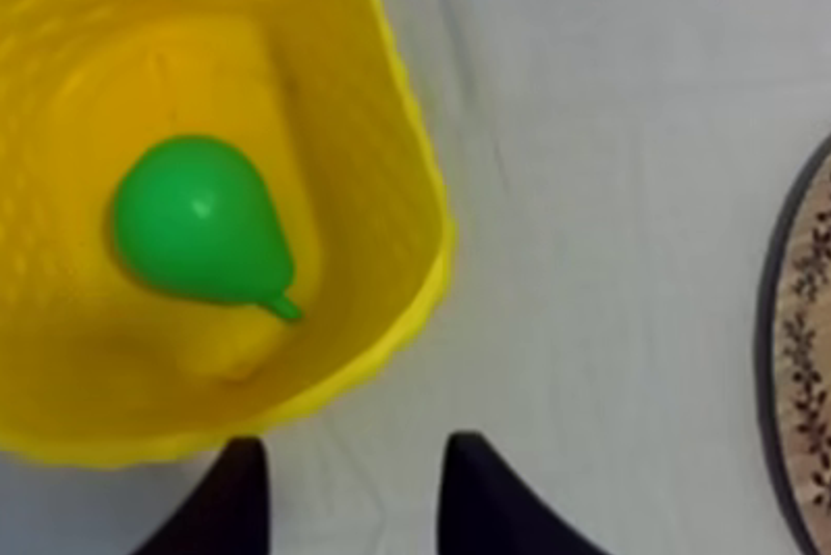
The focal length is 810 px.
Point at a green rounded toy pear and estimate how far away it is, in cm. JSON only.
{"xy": [194, 221], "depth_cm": 32.3}
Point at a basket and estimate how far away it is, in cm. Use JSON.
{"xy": [113, 34], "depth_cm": 37.3}
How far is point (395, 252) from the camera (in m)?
0.303
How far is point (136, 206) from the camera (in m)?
0.321
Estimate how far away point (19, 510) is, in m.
0.373
